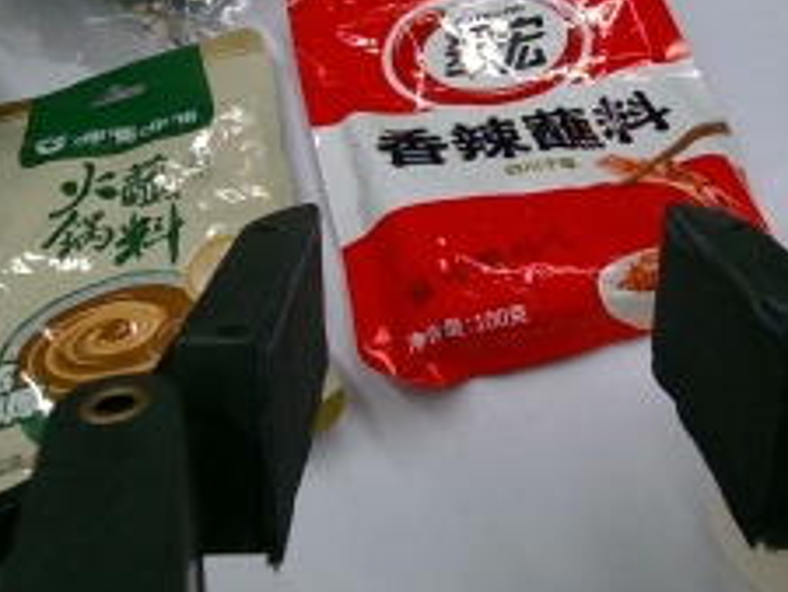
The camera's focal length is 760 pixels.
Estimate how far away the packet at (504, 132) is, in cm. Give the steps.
Actual size ≈ 15.1 cm
Edges: (324, 171), (704, 89)
Size in pixels = √((704 − 324)² + (171 − 89)²) = 389 px
Distance from the camera = focal length × actual size ÷ size in pixels = 760 × 15.1 ÷ 389 = 29.5 cm
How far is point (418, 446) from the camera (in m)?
0.217
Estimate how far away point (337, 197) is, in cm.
27.3
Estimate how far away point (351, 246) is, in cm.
25.7
